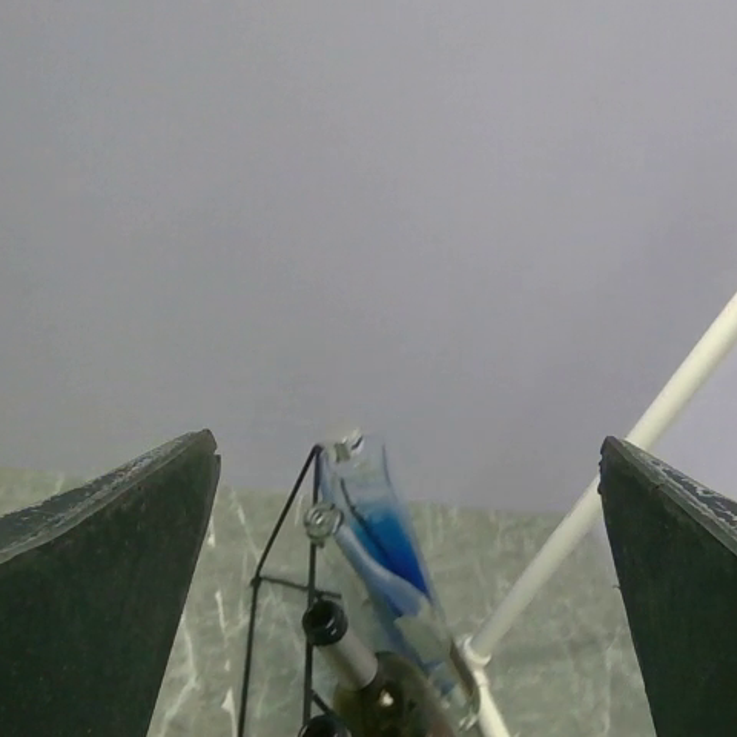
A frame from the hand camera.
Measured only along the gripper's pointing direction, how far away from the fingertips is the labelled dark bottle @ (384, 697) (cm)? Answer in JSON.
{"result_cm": 3.8}
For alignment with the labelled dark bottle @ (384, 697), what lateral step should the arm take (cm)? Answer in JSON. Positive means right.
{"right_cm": -3.0}
